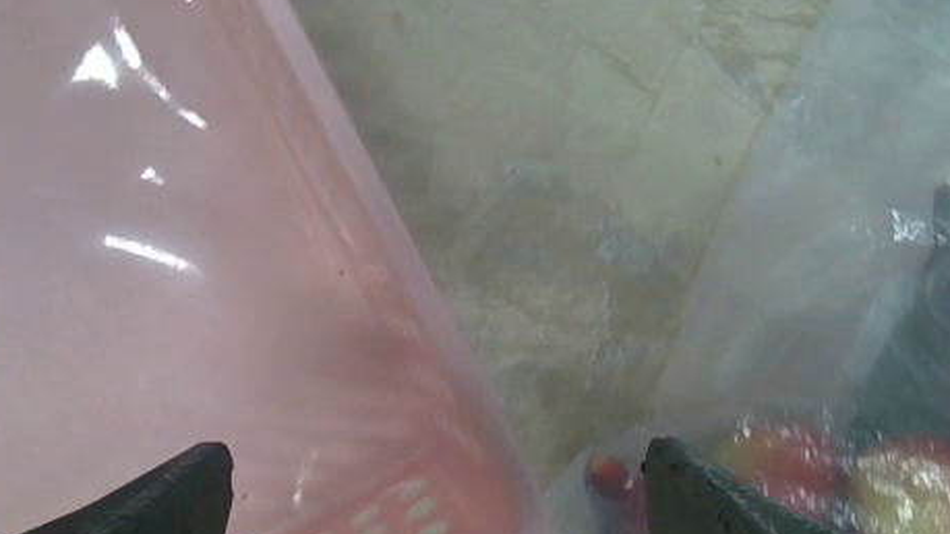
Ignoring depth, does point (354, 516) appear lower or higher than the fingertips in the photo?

lower

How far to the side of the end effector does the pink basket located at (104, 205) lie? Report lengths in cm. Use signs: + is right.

-9.4

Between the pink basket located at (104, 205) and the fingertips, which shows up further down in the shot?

the fingertips

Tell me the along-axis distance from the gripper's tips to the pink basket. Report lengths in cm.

9.0

